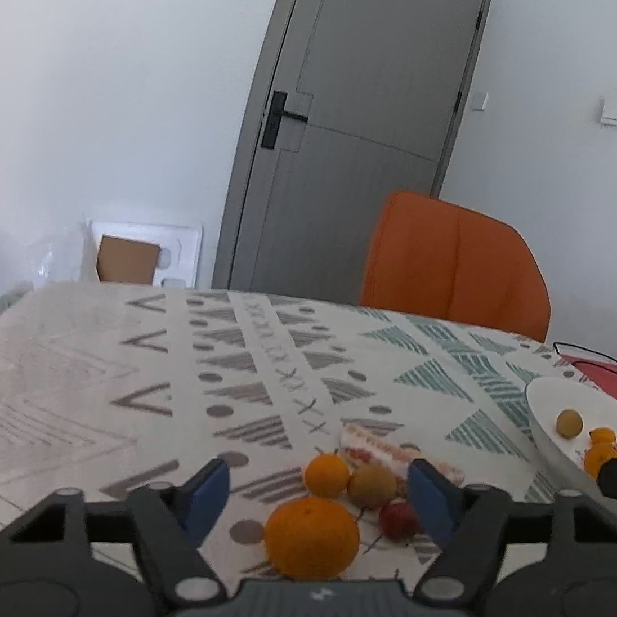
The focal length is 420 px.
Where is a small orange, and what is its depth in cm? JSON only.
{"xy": [327, 474], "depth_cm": 22.4}
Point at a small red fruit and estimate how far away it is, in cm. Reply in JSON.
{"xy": [399, 519], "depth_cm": 20.8}
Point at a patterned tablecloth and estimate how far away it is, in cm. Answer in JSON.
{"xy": [101, 386], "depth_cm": 26.3}
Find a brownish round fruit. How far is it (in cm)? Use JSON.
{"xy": [372, 486], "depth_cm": 22.3}
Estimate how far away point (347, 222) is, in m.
1.661
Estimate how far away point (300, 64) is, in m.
1.276
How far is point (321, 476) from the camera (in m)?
0.224
